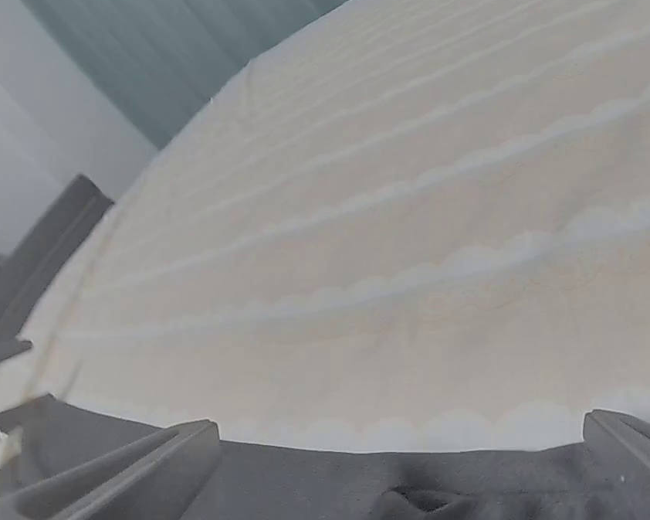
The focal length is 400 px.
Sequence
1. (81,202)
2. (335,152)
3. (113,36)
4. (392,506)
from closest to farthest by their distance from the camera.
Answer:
(392,506)
(335,152)
(113,36)
(81,202)

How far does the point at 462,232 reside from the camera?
19.1 centimetres

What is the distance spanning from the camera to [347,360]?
188 mm

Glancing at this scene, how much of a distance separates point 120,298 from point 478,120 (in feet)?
1.416

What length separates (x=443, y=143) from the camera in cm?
25.0

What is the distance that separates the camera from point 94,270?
0.662 m

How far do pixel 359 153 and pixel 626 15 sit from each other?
23.4cm

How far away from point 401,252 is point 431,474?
4.54 inches

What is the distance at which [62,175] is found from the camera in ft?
6.816

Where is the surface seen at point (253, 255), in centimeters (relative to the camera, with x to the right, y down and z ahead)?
(-5.6, -0.3, 31.3)

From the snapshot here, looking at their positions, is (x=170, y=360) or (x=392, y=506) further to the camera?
(x=170, y=360)

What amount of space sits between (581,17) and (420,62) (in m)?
0.165

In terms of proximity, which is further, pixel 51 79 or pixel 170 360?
pixel 51 79

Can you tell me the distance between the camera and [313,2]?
1395 millimetres

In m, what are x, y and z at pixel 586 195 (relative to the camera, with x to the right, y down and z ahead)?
(0.116, -0.027, 0.153)

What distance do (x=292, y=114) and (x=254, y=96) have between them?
31.7 cm

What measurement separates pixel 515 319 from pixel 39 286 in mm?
2252

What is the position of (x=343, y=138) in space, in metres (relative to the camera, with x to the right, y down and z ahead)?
(0.016, -0.109, 0.351)

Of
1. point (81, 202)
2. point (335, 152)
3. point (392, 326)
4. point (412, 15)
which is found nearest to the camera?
point (392, 326)

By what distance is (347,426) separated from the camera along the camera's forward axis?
165mm

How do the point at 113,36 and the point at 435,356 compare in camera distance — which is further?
the point at 113,36

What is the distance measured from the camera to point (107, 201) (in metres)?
2.156

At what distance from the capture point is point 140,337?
1.171 feet
